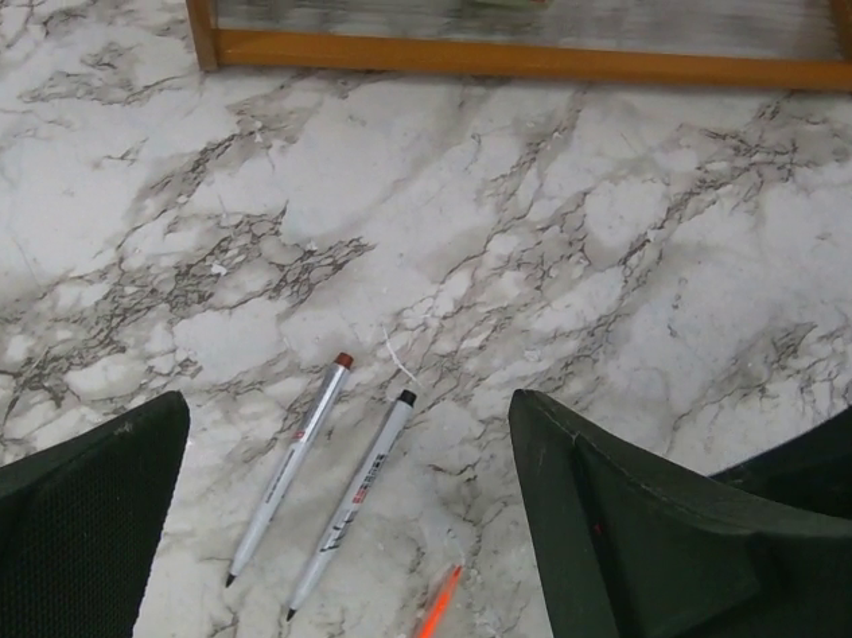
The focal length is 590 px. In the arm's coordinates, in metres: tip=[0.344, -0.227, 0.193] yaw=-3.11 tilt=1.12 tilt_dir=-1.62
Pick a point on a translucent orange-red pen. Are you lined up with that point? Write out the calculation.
Translucent orange-red pen: pixel (444, 595)
Where the gripper would land if lowered vertically: (308, 440)
Offset right in the image ≈ 0.075 m
Offset up in the image ≈ -0.082 m
Image right, in the arm's axes = (cos(yaw), sin(yaw)) = (cos(-3.11), sin(-3.11)) = (-1.000, -0.032)
Image up, in the arm's axes = (-sin(yaw), cos(yaw)) = (0.032, -1.000)
Move = offset right · image right + offset up · image up = 0.075 · (-1.000, -0.032) + (-0.082) · (0.032, -1.000) = (-0.078, 0.080) m
New position = tip + move = (0.344, -0.227) + (-0.078, 0.080) = (0.266, -0.147) m
Distance to move = √((-0.078)² + 0.080²) = 0.112 m
Lined up (within 0.02 m)? 0.112 ≥ 0.02, so no
